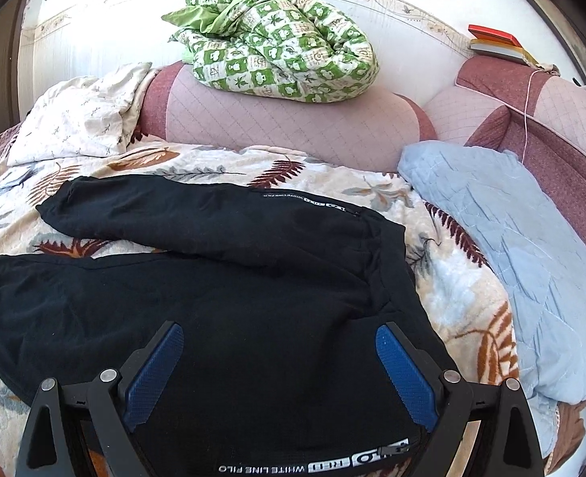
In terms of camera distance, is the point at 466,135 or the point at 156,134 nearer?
the point at 156,134

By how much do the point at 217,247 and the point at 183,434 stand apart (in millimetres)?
162

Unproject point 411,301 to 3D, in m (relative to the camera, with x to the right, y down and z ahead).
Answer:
(0.120, 0.061, 0.222)

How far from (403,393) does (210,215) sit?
262mm

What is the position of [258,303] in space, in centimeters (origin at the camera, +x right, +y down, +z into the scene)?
(-2.9, 5.5, 20.3)

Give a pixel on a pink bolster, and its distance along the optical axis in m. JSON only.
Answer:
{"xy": [291, 128], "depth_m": 0.517}

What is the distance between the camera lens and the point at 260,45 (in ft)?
1.276

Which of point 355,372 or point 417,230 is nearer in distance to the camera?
point 355,372

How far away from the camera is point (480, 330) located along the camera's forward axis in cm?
18.4

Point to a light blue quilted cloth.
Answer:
(516, 249)

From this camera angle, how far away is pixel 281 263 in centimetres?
22.9

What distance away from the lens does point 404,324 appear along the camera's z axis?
0.198 m

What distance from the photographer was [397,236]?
11.97 inches

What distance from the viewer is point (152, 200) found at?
0.285 meters

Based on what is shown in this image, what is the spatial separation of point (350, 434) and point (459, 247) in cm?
29.2

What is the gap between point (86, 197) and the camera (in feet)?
0.878

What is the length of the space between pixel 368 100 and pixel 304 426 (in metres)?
0.628

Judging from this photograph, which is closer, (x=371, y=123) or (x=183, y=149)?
(x=183, y=149)

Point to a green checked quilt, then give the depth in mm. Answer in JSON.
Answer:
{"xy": [279, 48], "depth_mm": 376}

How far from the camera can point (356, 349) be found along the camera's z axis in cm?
17.7

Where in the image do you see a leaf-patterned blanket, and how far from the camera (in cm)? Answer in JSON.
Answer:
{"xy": [456, 297], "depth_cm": 23.4}
